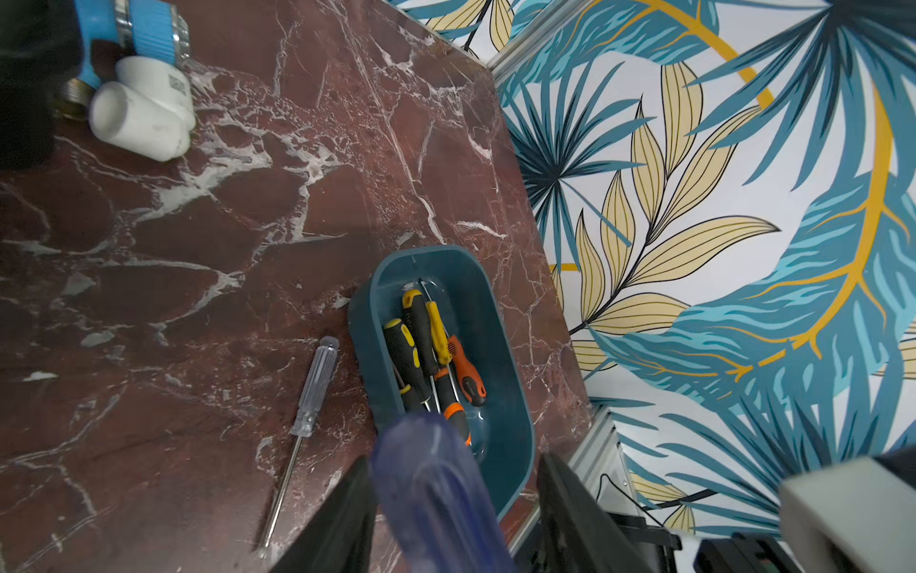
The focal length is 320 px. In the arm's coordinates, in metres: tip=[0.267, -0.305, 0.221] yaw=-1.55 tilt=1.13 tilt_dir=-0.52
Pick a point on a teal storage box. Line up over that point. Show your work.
Teal storage box: pixel (515, 397)
Going straight down, the gripper lands at: (241, 451)
Error right in the image: about 0.251 m
Error up in the image: about 0.048 m
Image right, in the arm's axes = (cos(yaw), sin(yaw)) = (cos(-1.55), sin(-1.55)) = (0.021, -1.000)
Image up, in the arm's axes = (-sin(yaw), cos(yaw)) = (1.000, 0.021)
Move = error right * image right + error up * image up = 0.251 * (0.021, -1.000) + 0.048 * (1.000, 0.021) = (0.053, -0.250) m
New position = tip + move = (0.267, -0.305) + (0.053, -0.250) = (0.320, -0.555) m
Length of the move = sqrt(0.053^2 + (-0.250)^2) = 0.256 m
Lined up to begin with (within 0.02 m)? 0.256 >= 0.02, so no
